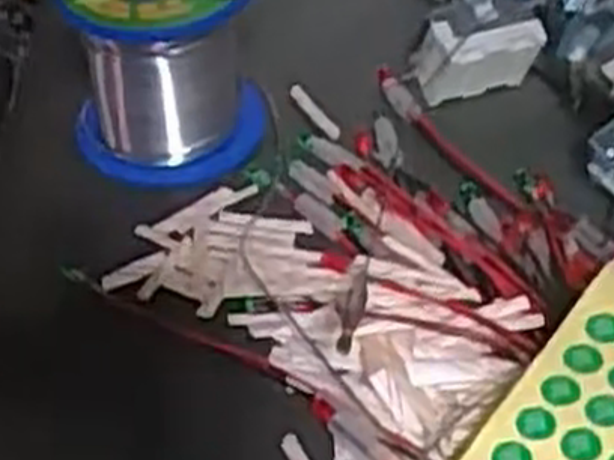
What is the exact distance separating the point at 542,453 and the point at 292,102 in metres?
0.177

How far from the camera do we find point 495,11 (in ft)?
1.446

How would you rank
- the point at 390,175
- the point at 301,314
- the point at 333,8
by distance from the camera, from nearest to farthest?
the point at 301,314 → the point at 390,175 → the point at 333,8

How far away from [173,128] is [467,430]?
15.1cm

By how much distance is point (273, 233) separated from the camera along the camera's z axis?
383mm

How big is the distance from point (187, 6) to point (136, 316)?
97 mm

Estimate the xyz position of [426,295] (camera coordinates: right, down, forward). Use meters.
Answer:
(0.034, 0.019, 0.357)

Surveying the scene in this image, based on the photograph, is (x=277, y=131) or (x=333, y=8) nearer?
(x=277, y=131)

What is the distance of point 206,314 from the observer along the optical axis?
1.188ft

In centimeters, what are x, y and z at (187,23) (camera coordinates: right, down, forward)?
(-3.7, -6.4, 36.9)

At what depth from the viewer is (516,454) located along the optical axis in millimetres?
306

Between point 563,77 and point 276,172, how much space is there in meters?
0.110

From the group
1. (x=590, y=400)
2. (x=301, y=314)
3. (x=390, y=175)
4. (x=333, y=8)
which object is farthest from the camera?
(x=333, y=8)

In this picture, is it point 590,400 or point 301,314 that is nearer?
point 590,400

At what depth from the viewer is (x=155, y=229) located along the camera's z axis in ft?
1.251

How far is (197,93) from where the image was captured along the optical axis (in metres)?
0.398

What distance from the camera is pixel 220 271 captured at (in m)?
0.369

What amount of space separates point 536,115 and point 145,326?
0.167 m

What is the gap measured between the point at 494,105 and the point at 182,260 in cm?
13.9

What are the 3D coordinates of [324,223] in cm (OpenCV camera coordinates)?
(0.5, -0.2, 38.7)

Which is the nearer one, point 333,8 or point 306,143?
point 306,143

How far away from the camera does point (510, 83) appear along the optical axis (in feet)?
1.443

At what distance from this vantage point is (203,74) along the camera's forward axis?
0.390m
